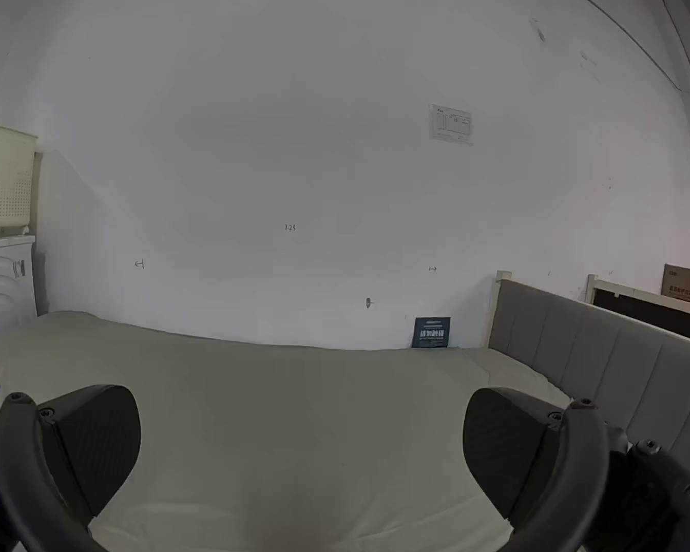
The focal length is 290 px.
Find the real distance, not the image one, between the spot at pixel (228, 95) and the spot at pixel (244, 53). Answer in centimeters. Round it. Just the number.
21
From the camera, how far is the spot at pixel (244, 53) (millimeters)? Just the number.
926
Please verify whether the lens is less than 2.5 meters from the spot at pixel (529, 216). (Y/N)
Y.
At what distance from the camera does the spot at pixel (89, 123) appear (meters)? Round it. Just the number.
0.86
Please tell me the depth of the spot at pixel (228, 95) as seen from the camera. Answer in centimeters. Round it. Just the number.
95
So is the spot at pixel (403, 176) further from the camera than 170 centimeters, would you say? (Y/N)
N.
